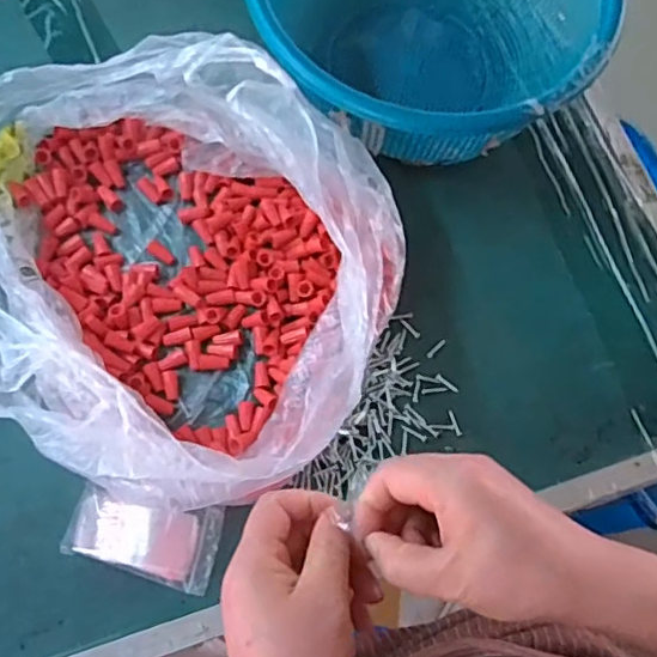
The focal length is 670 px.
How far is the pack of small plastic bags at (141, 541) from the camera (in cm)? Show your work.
Opposite edges: (74, 515), (216, 555)
Real size ≈ 10.2 cm
Size in pixels = √((216 − 74)² + (555 − 515)²) = 148 px
Depth = focal length × real size ÷ size in pixels = 670 × 10.2 ÷ 148 = 46.2 cm
